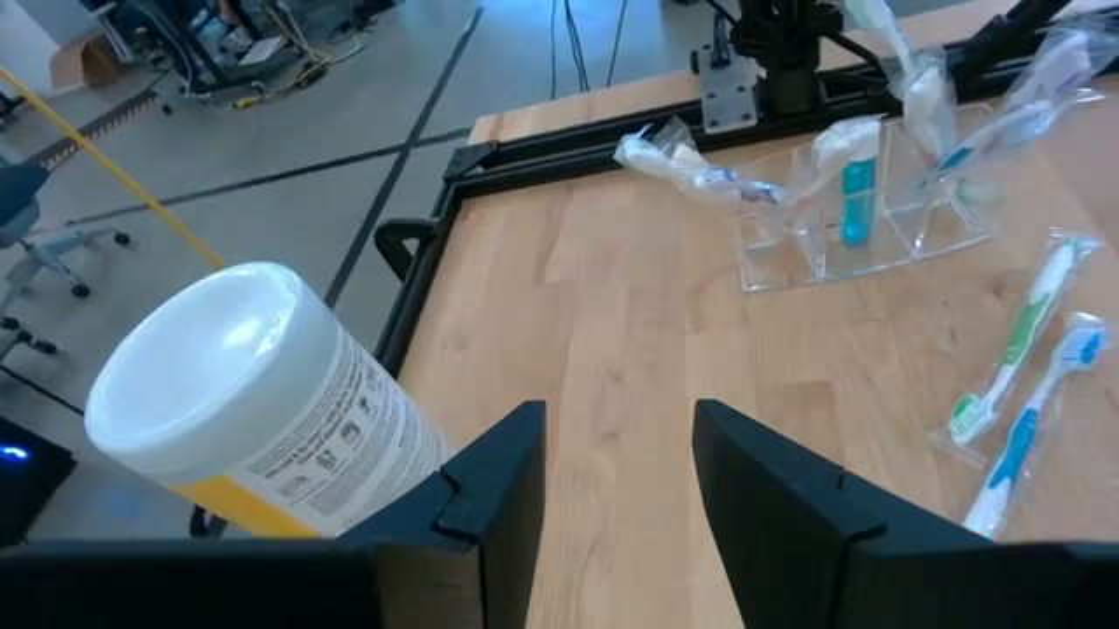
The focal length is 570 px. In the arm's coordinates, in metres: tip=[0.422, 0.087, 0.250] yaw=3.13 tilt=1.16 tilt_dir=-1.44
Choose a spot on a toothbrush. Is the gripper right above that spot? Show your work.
Toothbrush: pixel (973, 413)
Spot straight below the gripper: below the picture
Gap right in the picture: about 0.158 m
Gap up in the picture: about 0.128 m
Picture right, in the arm's axes = (cos(yaw), sin(yaw)) = (cos(3.13), sin(3.13)) = (-1.000, 0.012)
Picture up, in the arm's axes = (-sin(yaw), cos(yaw)) = (-0.012, -1.000)
Move = gap right * picture right + gap up * picture up = 0.158 * (-1.000, 0.012) + 0.128 * (-0.012, -1.000) = (-0.160, -0.126) m
Goal = tip + move = (0.422, 0.087) + (-0.160, -0.126) = (0.262, -0.039) m
Distance to move = sqrt((-0.160)^2 + (-0.126)^2) = 0.204 m
Lined up (within 0.02 m)? 0.204 >= 0.02, so no
